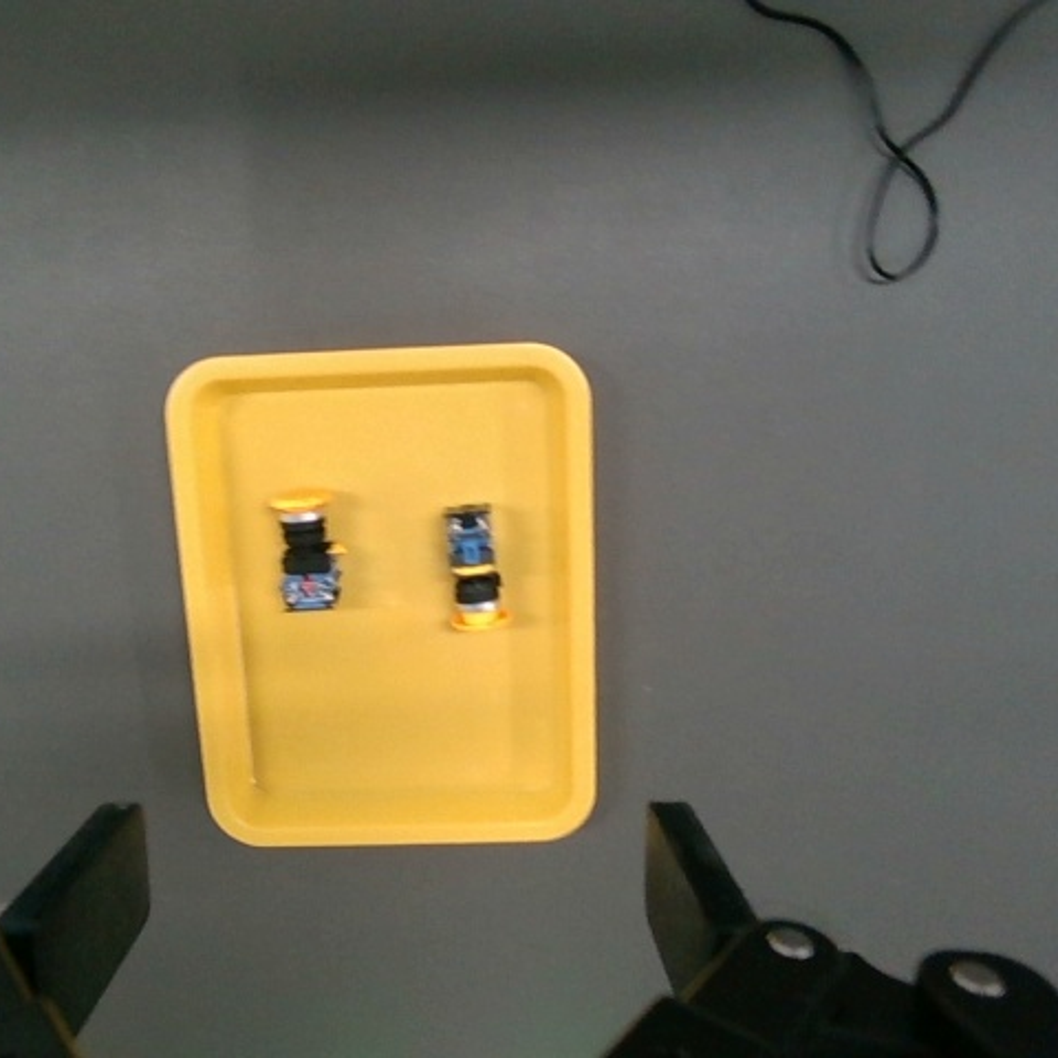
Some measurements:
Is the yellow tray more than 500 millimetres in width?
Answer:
no
